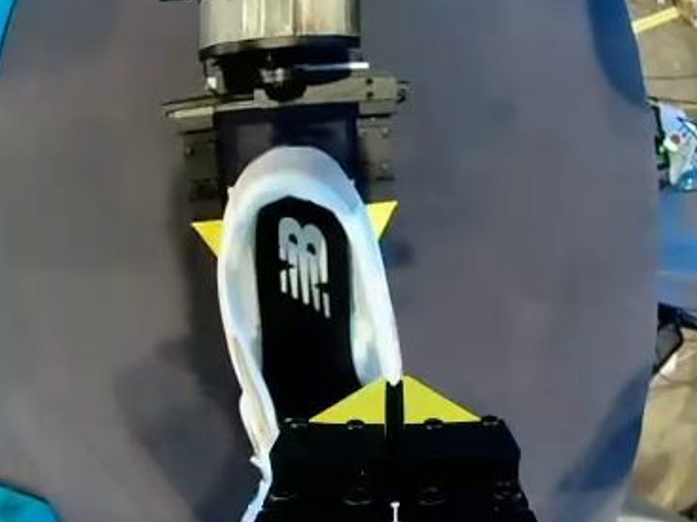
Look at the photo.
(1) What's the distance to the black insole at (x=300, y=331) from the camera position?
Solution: 24.4cm from the camera.
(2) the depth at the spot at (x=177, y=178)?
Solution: 26.3cm from the camera.
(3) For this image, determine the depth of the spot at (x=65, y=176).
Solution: Roughly 25.2cm from the viewpoint.
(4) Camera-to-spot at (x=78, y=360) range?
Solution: About 26.5cm from the camera.
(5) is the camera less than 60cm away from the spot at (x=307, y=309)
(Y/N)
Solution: Y
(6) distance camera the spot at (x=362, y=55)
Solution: Roughly 26.7cm.
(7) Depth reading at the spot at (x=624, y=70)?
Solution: That's 29.1cm.
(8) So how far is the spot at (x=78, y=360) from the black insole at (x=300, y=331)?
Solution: Just about 19.6cm.
